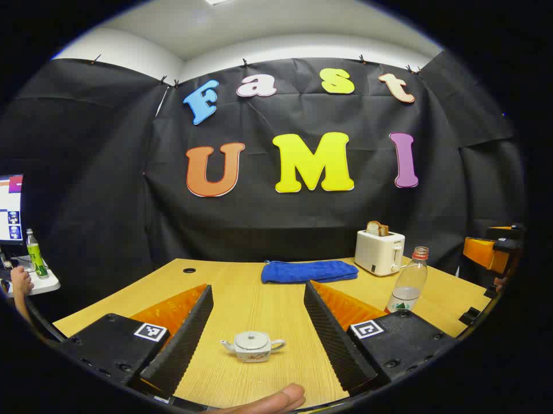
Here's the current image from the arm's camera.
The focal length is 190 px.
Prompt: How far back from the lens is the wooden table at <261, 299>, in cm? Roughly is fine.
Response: 45 cm

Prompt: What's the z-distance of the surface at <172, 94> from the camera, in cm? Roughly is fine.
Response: 91 cm

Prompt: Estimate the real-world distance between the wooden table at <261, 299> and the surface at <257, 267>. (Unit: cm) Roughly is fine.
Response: 26 cm

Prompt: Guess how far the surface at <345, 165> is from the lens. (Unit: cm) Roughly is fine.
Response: 74 cm

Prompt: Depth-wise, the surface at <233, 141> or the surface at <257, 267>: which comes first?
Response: The surface at <257, 267>

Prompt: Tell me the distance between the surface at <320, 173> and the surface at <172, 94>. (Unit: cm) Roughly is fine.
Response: 118 cm

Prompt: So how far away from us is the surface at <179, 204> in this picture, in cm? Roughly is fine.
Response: 78 cm

